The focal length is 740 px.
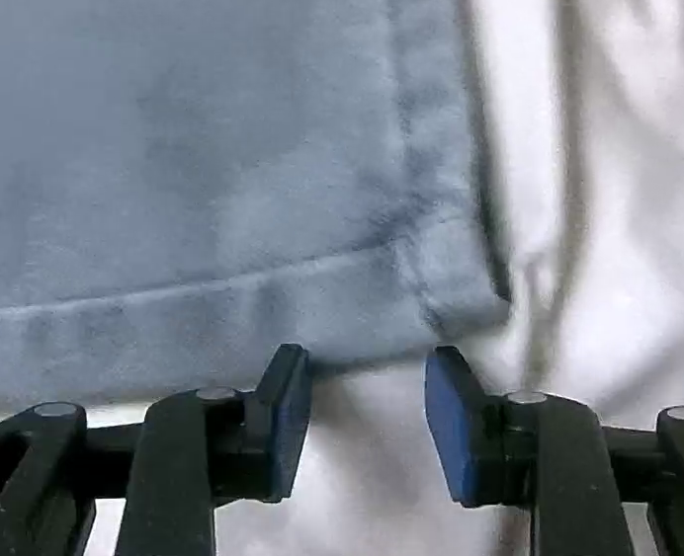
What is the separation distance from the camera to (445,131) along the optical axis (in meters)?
0.168

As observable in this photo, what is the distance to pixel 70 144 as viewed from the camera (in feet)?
0.589

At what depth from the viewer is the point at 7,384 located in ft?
0.548

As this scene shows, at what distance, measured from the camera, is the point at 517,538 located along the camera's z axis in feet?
0.502

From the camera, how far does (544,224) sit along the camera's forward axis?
16.2cm

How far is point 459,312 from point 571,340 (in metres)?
0.026

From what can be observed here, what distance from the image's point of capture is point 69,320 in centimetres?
17.0

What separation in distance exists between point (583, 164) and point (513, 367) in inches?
2.00

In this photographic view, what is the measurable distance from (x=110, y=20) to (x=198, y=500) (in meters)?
0.154

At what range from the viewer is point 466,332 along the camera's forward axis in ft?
0.532

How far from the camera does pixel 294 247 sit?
6.70 inches

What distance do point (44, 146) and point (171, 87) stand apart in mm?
37

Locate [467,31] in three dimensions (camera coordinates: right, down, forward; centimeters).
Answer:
(3.1, -6.1, 17.5)

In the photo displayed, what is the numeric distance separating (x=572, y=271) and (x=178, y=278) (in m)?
0.091

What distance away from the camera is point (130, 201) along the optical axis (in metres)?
0.175

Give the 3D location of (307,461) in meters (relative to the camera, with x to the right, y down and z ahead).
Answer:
(-0.008, 0.042, 0.164)

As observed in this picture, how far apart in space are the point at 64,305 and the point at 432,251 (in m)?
0.089

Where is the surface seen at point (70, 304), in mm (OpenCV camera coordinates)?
(-66, 8, 171)
